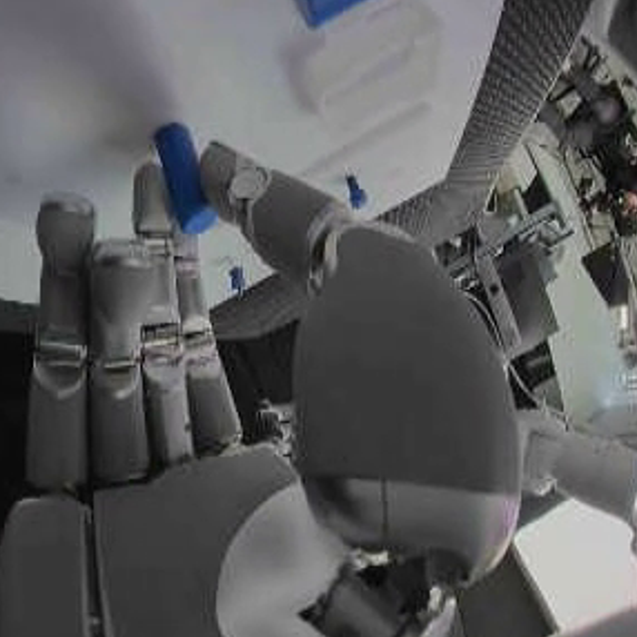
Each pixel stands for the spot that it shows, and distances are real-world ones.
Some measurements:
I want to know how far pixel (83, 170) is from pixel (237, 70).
I'd say 3 inches.

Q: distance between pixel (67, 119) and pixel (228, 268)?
8 inches

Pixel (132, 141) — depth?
4 inches from the camera.

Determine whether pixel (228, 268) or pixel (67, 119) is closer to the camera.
It looks like pixel (67, 119) is nearer.

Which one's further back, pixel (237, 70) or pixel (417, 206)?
Probably pixel (417, 206).

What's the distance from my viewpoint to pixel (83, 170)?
4 inches from the camera.

